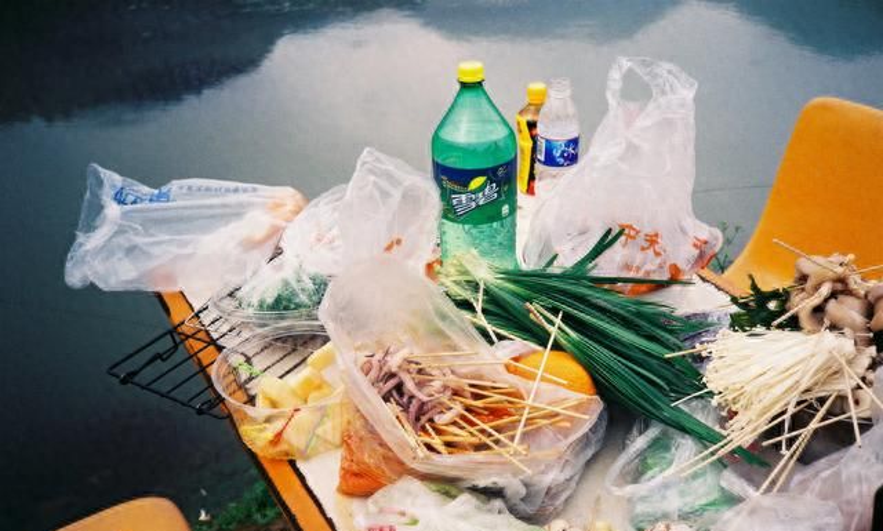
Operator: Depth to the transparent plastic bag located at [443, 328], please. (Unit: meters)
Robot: 1.107m
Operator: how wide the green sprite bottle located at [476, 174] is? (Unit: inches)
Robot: 4.1in
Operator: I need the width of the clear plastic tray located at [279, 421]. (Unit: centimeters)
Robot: 15.5cm
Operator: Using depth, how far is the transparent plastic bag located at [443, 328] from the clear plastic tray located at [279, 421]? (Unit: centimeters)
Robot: 21.3cm
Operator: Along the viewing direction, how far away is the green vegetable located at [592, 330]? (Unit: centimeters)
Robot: 114.1cm
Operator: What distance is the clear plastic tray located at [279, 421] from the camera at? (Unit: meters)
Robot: 1.117m
